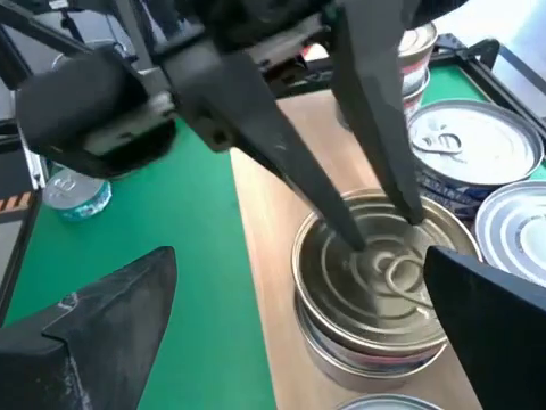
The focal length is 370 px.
Check which of point (510, 72) and point (504, 131) is farther from the camera.
Answer: point (510, 72)
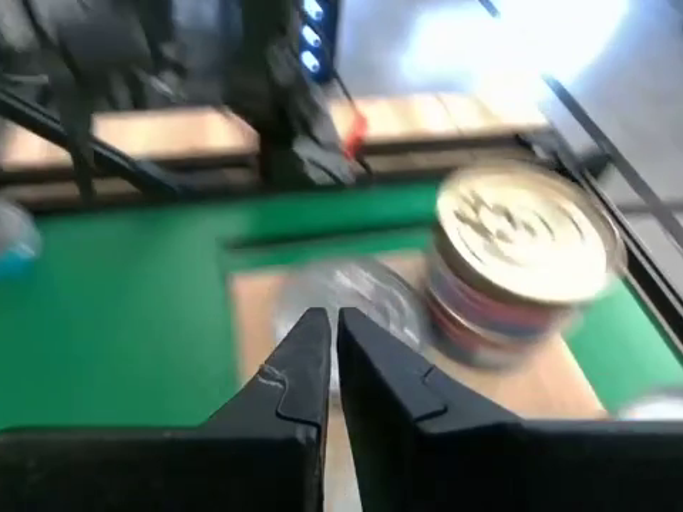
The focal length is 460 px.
Check which of point (619, 288) and point (527, 263) is farther from the camera.
Answer: point (619, 288)
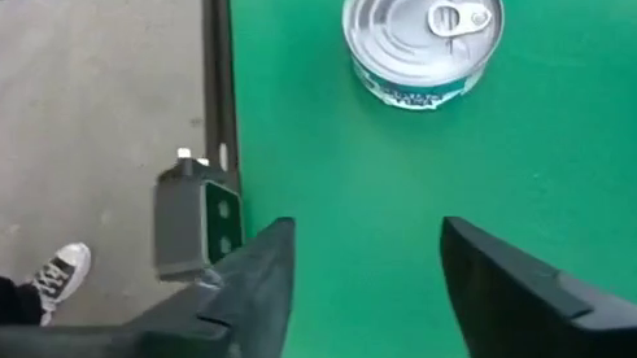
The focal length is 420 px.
Check which of point (135, 162) and point (436, 38) is farther from the camera.
Answer: point (135, 162)
